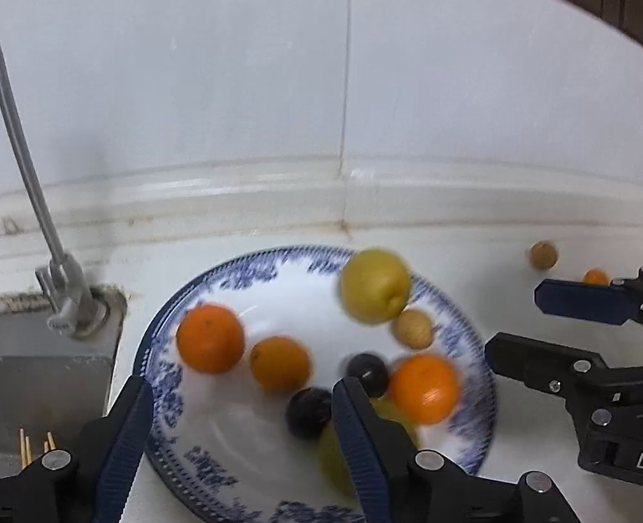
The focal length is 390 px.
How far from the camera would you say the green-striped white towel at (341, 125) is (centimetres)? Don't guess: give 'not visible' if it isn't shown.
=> not visible
Which sits closer to the camera, the plate at (164, 414) or the surface at (0, 278), in this frame? Don't guess: give 'not visible' if it isn't shown.
=> plate at (164, 414)
Checking: how far is the surface at (101, 29) from my camera right now (centimetres)?
=> 20.9
